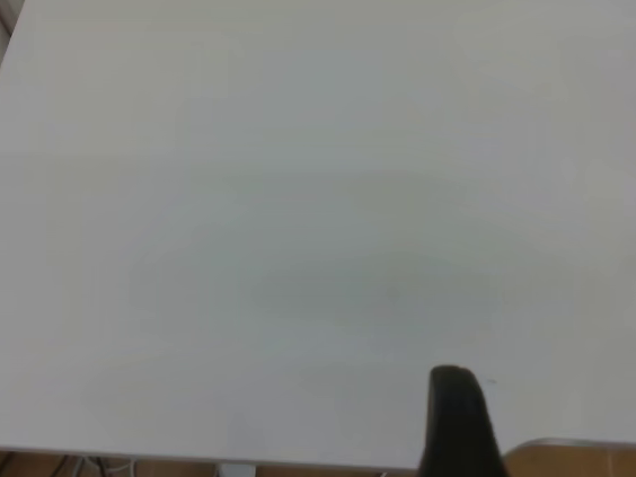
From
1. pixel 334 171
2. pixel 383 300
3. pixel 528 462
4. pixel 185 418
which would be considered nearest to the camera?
pixel 185 418

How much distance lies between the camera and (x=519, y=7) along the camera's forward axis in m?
0.620

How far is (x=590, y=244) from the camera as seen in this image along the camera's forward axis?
20.20 inches

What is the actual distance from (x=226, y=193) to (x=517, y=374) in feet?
0.847

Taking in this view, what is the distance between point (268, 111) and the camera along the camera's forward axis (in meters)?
0.582

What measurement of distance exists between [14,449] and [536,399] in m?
0.351

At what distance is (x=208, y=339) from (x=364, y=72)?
0.265 meters

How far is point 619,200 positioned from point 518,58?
15.4cm

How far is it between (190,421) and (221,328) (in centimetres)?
6.7

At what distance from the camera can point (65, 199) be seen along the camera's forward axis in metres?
0.552

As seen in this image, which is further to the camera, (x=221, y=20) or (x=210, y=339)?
(x=221, y=20)

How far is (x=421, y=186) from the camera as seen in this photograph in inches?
21.35

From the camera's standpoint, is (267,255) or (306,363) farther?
(267,255)

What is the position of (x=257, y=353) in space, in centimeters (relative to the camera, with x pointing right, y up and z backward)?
(-4.3, -8.1, -48.8)

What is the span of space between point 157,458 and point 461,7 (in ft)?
1.489

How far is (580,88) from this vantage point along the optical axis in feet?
1.895

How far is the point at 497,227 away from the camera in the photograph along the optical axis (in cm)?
52.3

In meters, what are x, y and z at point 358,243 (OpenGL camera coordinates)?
(0.030, -0.003, -0.523)

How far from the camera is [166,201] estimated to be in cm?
54.7

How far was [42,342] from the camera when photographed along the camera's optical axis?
1.638ft

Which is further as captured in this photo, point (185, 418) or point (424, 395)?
point (185, 418)

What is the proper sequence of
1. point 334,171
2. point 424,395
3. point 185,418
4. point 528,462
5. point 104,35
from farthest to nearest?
point 528,462 → point 104,35 → point 334,171 → point 185,418 → point 424,395

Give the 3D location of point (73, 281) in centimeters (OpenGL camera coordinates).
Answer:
(-18.0, -3.2, -51.9)
